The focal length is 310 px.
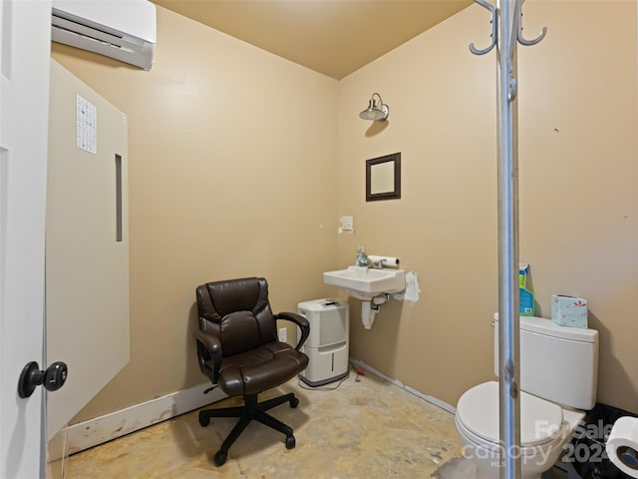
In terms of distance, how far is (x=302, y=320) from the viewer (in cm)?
206

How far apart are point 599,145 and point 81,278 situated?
7.73 feet

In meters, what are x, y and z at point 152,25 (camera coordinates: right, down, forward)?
(-0.90, -1.16, 1.65)

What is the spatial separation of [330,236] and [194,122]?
1.45 m

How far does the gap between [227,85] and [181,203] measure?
94 cm

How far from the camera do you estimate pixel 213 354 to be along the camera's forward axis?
5.29ft

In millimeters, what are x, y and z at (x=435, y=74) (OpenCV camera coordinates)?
(806, -1145, 2117)

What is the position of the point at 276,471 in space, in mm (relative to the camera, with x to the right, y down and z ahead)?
(-218, 1194, 1571)

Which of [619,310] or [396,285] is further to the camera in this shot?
[396,285]

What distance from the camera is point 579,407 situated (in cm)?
138

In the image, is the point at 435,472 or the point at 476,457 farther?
the point at 435,472

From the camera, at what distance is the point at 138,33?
1.62 m

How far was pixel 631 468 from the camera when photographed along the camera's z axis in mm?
826

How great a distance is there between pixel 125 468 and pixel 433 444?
66.4 inches

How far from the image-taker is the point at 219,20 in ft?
6.81

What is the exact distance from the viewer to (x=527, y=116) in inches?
65.4

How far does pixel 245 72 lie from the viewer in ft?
7.66

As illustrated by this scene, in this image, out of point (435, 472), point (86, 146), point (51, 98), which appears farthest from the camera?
point (435, 472)

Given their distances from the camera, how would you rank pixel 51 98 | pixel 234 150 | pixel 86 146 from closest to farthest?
pixel 51 98
pixel 86 146
pixel 234 150

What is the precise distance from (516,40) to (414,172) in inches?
65.5

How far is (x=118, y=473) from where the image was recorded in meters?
1.58

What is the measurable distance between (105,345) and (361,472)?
1.40 m

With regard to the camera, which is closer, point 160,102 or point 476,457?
point 476,457
